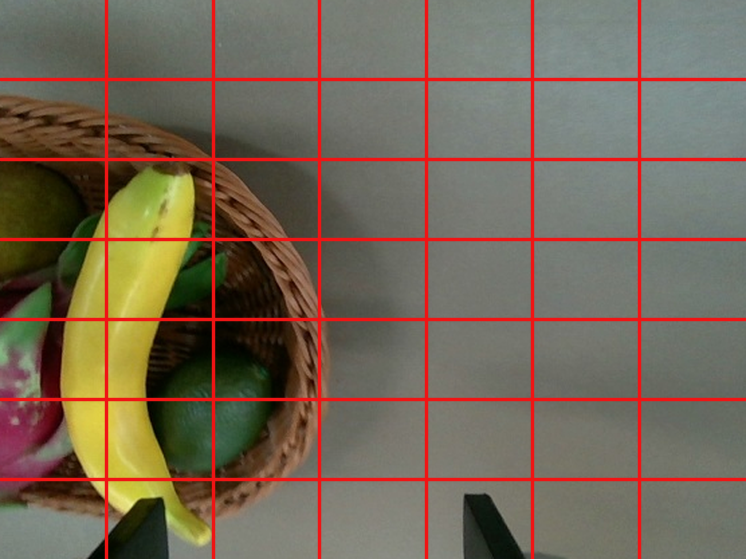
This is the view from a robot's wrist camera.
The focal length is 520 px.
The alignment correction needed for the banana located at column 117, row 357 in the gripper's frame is 0.097 m to the left and 0.031 m up.
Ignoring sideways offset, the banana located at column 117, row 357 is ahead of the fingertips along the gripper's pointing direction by 0.084 m.
